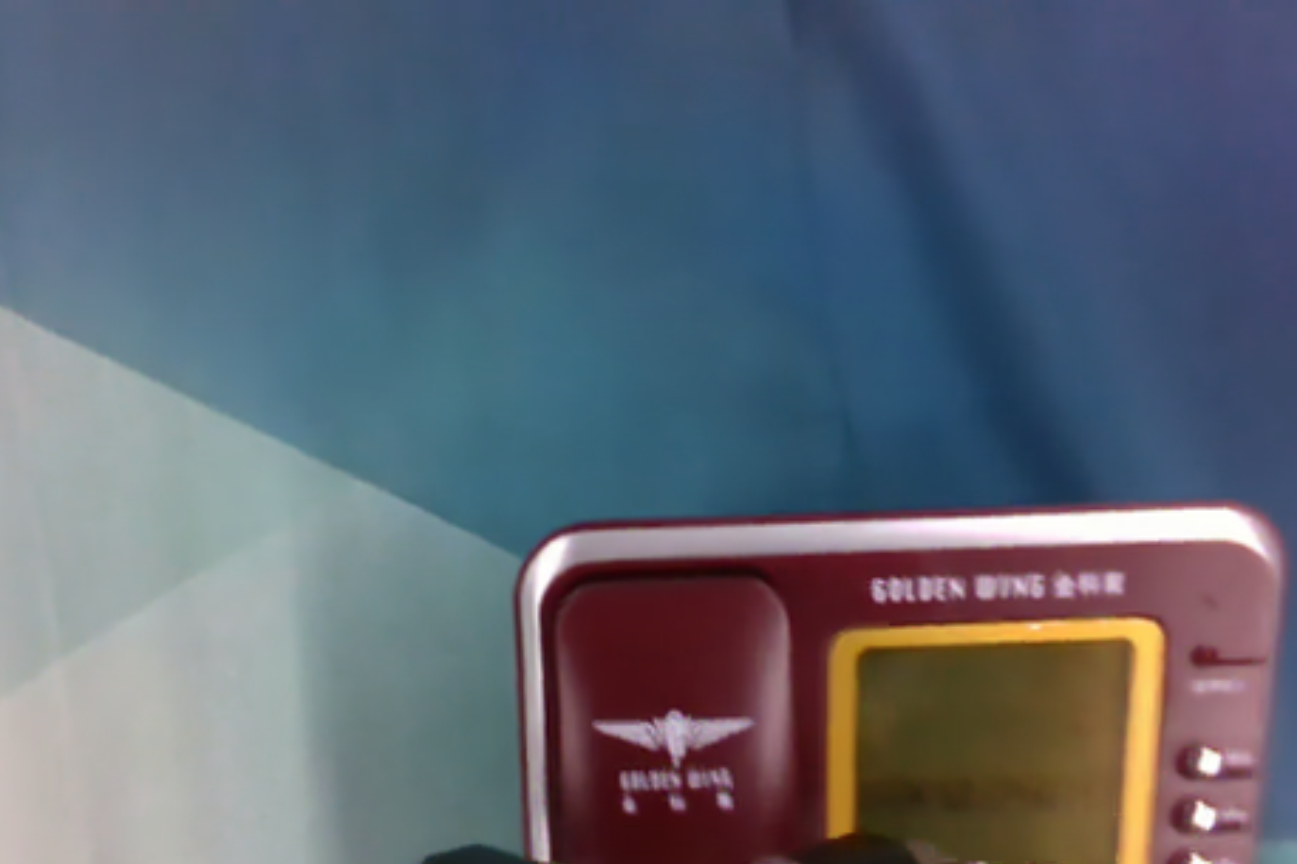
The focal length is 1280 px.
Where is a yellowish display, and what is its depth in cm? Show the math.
Pixel: (992, 752)
Edges: (831, 742), (1157, 761)
Apparent size = √((1157 - 831)² + (761 - 742)²) = 327 px
Physical size ≈ 7.3 cm
Depth = focal length · physical size / apparent size = 1280 · 7.3 / 327 = 28.6 cm
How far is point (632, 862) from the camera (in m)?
0.281
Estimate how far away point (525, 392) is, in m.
0.339
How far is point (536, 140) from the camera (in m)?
0.340
